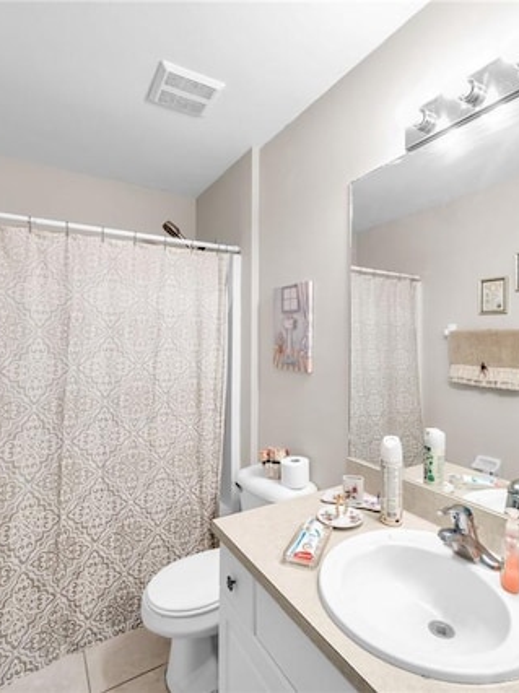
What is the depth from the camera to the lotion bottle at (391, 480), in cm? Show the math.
Edge pixels: (392, 434), (391, 525)
True size across the view ≈ 26.1 cm
Apparent size = sqrt((392 - 391)^2 + (525 - 434)^2) = 91 px
Focal length ≈ 390 px
Depth = focal length * true size / apparent size = 390 * 26.1 / 91 = 111.9 cm
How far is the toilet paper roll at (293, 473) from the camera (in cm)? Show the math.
Edge pixels: (295, 455), (295, 489)
True size across the view ≈ 14.3 cm
Apparent size = 489 - 455 = 34 px
Depth = focal length * true size / apparent size = 390 * 14.3 / 34 = 164.0 cm
